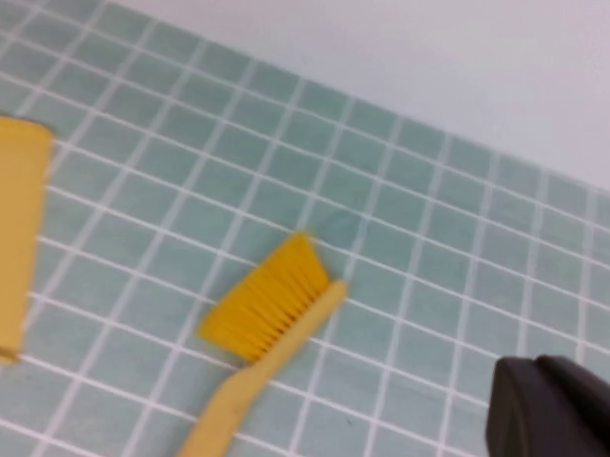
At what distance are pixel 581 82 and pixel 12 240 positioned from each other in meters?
0.426

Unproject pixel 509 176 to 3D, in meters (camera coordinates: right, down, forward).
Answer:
(0.179, -0.046, 0.529)

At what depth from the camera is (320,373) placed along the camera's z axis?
1.315ft

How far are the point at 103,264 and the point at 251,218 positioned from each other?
112mm

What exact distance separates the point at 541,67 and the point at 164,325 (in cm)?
33.6

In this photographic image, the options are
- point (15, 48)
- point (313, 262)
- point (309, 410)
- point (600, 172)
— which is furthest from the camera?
point (600, 172)

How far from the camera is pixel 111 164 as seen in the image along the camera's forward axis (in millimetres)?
449

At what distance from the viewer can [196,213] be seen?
443 mm

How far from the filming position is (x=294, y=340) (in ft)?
1.281

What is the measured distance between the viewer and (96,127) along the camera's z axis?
0.462m

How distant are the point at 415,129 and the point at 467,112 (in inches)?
1.80

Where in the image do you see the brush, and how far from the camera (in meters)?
(268, 305), 0.399 meters

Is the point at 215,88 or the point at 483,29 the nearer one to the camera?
the point at 483,29

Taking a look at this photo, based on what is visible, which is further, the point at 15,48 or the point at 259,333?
the point at 15,48

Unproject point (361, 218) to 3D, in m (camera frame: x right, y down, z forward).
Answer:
(0.045, -0.008, 0.473)

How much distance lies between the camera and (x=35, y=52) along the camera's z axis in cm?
48.4

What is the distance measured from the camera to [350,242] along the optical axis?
1.509ft

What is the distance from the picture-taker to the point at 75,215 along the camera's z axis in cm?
42.1
